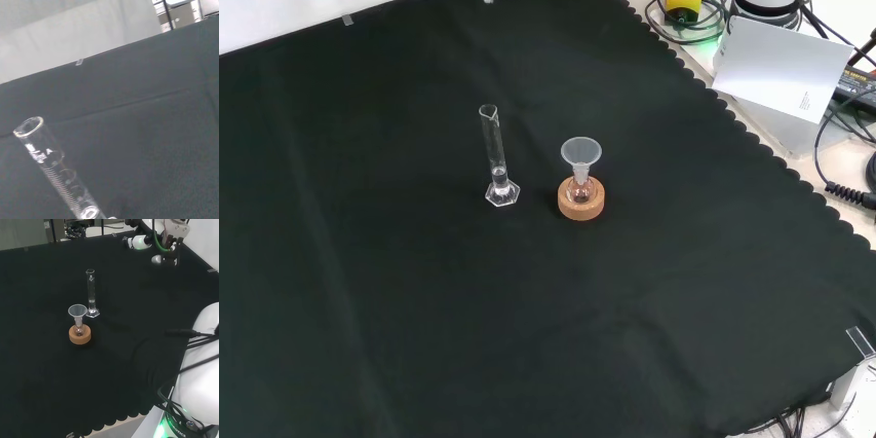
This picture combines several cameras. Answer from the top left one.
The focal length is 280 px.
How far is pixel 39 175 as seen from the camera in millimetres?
512

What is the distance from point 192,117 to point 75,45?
5.007 ft

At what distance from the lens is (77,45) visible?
1897mm

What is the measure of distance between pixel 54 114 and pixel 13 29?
1283 mm

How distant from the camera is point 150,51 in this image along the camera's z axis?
0.768m

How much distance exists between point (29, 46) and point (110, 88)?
1319 mm

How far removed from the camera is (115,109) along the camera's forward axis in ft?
1.963

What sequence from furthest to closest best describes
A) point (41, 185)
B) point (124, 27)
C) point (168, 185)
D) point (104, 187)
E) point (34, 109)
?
point (124, 27), point (34, 109), point (41, 185), point (104, 187), point (168, 185)

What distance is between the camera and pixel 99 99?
65.5 cm

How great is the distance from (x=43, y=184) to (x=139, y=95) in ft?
0.889

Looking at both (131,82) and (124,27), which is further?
(124,27)

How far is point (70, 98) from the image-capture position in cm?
71.7

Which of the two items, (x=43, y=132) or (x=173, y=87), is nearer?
(x=43, y=132)

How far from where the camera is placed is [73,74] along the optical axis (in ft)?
2.728

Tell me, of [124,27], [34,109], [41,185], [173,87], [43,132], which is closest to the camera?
[43,132]

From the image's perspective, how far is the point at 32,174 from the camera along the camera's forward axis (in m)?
0.522

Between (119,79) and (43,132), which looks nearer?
(43,132)

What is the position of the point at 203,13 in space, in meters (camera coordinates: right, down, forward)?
(0.796, -0.817, 2.377)

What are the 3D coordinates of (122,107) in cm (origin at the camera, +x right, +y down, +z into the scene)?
(2.9, -0.5, 59.5)

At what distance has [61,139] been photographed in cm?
58.1

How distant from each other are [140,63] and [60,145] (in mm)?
313

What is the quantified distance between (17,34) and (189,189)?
1.668m

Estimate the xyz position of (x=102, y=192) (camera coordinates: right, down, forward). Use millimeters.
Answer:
(-11, 127, 426)
